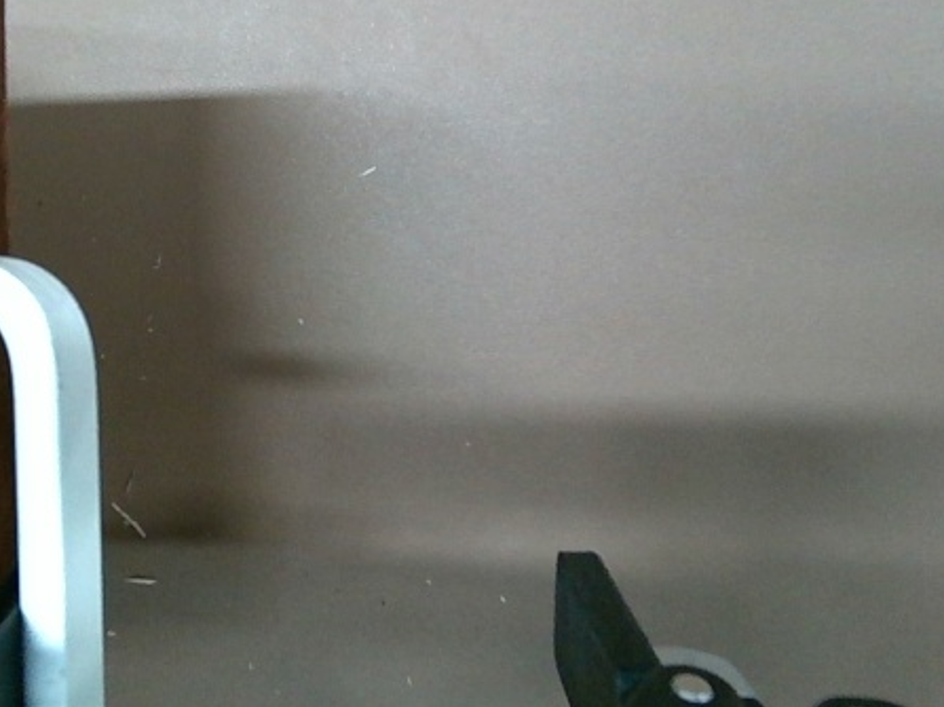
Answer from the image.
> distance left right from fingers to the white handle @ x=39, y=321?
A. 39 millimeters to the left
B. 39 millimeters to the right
A.
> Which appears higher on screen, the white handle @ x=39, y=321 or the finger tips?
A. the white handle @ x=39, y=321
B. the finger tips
A.
